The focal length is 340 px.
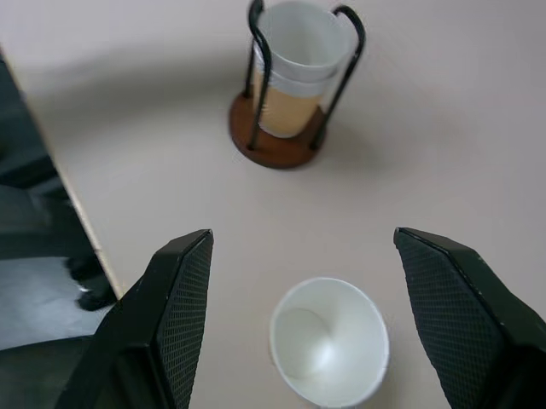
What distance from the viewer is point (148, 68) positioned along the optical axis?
350 mm

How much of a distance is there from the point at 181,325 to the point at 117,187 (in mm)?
260

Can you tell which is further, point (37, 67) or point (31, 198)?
point (31, 198)

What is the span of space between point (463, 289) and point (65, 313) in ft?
3.369

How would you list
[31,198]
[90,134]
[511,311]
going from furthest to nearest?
[31,198]
[90,134]
[511,311]

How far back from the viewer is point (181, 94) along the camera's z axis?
0.343 m

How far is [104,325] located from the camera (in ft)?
0.204

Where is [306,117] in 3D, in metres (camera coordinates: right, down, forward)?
(0.035, -0.081, 0.310)

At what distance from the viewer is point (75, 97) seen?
12.80 inches

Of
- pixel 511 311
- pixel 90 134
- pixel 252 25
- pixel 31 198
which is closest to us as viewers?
pixel 511 311

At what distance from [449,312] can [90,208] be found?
0.289m

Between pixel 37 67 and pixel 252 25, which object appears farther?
pixel 37 67

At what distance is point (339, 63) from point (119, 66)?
0.749 feet

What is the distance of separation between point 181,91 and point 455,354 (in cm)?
33.7

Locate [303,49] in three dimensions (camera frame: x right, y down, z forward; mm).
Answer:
(29, -131, 283)

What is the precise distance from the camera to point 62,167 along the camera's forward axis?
0.972 feet

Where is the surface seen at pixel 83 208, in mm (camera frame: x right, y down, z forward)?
(-159, 3, 286)

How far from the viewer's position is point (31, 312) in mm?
866

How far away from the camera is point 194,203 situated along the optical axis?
307mm

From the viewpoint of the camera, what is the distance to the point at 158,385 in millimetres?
61

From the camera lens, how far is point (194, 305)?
82 millimetres

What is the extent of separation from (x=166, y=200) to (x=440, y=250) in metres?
0.260

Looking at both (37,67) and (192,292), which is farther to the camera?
(37,67)
